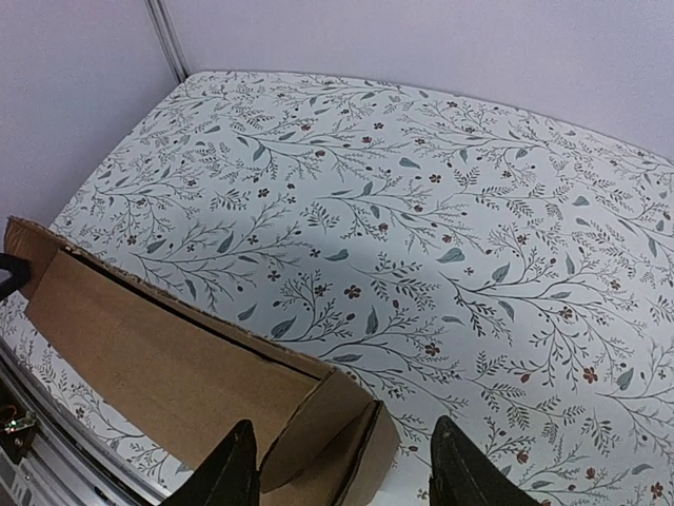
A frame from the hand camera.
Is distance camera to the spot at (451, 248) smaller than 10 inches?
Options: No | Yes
No
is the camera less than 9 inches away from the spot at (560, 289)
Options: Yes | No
No
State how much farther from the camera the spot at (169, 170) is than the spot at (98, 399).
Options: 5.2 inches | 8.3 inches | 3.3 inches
8.3 inches
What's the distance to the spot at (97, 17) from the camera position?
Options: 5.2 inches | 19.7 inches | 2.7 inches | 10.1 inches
19.7 inches
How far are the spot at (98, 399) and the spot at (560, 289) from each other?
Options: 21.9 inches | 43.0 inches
21.9 inches
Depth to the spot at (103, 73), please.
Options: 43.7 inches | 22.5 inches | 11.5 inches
22.5 inches
